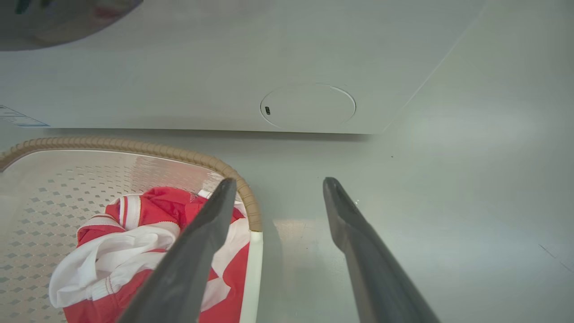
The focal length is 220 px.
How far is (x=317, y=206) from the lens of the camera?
297 millimetres

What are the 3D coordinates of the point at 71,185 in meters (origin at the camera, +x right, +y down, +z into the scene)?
(-0.258, 0.007, 0.253)

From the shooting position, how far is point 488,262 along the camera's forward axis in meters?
0.256

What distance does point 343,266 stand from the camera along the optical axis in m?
0.273

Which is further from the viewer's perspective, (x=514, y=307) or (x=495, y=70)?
(x=495, y=70)

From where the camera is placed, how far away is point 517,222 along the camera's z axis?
0.263 meters

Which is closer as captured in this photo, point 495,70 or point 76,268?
point 76,268

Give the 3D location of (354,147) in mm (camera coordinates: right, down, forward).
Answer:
(95, -46, 316)

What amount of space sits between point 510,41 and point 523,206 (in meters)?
0.277

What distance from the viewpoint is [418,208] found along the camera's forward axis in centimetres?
28.3

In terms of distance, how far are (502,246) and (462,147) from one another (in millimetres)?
133

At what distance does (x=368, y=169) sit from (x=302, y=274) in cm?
16.4

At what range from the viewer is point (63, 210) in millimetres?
253

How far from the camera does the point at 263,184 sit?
31.5 centimetres

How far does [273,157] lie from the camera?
12.84 inches

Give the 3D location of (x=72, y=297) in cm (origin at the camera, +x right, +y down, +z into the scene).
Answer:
(-21.6, 11.9, 20.9)

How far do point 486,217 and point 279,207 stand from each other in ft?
0.866

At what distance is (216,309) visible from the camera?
0.214m

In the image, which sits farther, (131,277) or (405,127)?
(405,127)

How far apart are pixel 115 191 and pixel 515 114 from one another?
1.876ft

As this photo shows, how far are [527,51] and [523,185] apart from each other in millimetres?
236
